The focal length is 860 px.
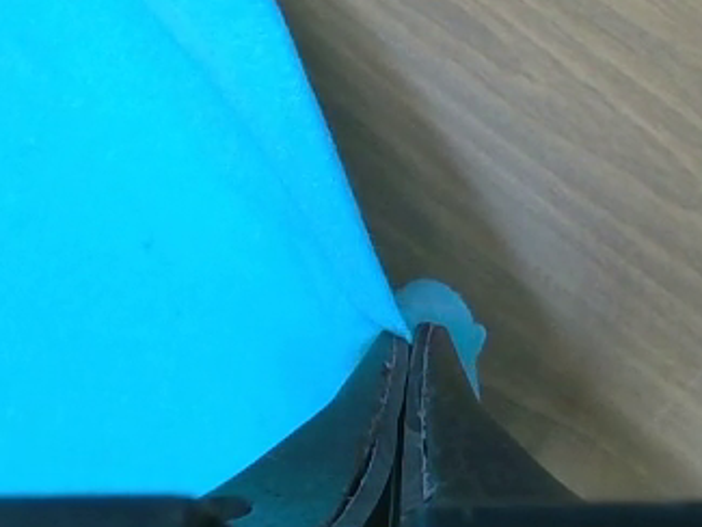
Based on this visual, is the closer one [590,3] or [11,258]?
[590,3]

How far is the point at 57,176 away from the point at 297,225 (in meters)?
0.097

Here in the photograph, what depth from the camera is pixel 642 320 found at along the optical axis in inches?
9.17

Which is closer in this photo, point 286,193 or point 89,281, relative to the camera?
point 286,193

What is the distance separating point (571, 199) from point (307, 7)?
0.112m

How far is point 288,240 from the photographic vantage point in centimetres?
26.7

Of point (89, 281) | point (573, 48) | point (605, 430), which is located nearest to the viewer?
point (605, 430)

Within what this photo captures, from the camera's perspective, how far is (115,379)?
0.944 feet

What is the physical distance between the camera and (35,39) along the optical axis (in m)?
0.319

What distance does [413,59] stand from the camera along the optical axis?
27.1 cm

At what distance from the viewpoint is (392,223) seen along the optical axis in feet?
0.865

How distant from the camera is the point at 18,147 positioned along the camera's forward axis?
0.316m

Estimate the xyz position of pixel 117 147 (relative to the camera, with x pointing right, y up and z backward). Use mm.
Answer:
(-78, 40, -299)

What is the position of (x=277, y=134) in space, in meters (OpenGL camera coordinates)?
(-0.022, 0.039, -0.263)

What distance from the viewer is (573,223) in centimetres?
24.4

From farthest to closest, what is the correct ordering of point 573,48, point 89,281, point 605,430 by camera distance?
point 89,281 > point 573,48 > point 605,430

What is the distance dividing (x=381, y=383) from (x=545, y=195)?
14.9cm

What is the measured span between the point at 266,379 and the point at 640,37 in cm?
15.3

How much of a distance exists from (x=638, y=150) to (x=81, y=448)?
0.200 metres

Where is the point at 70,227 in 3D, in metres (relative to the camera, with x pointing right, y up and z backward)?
(-0.095, 0.012, -0.303)

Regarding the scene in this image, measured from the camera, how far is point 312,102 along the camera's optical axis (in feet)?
0.847

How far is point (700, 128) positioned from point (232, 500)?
0.660 feet
